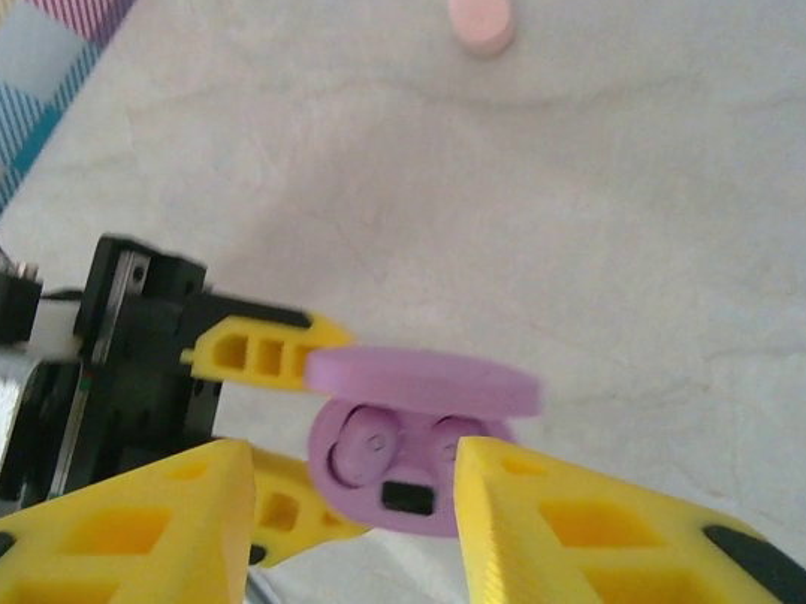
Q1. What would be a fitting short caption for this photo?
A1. Robot grippers with an open earbud case

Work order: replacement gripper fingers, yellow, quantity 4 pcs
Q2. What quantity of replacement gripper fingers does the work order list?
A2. 4 pcs

Q3. Do I correct left or right to get aligned with the round pink puck at (482, 14)?
A3. Right

Q4. What's the camera's distance to the round pink puck at (482, 14) in centimetres? Roughly is fine.
A4. About 41 cm

Q5. in gripper-cam coordinates, is the round pink puck at (482, 14) an up move or a down move?
A5. Up

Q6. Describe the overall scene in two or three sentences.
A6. Yellow gripper fingers reach in from the bottom of the view, and another black-and-yellow gripper comes in from the left, at an open purple earbud case. The surface below is covered with a pale, wrinkled cloth. A small pink object lies near the top, and a colourful patterned fabric shows in the upper left corner.

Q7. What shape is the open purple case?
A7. It is a rounded oval, like a pill.

